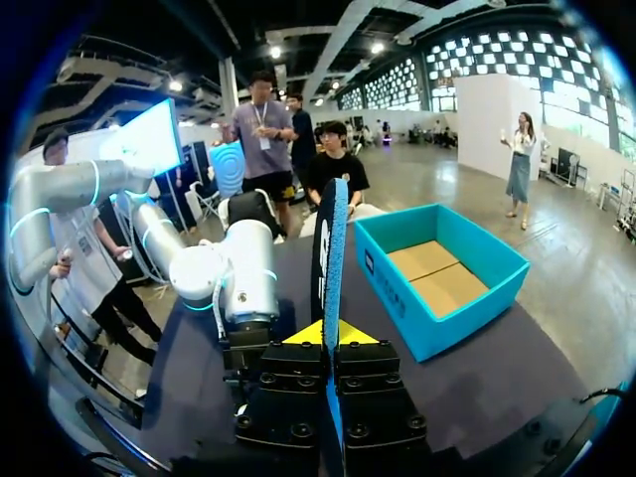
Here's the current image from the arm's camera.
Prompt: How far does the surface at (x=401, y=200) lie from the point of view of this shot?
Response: 3.12 metres

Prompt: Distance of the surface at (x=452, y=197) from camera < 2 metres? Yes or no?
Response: No

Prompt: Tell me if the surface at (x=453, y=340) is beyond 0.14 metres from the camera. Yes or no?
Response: Yes

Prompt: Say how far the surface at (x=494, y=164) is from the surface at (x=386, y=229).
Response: 5.35 metres

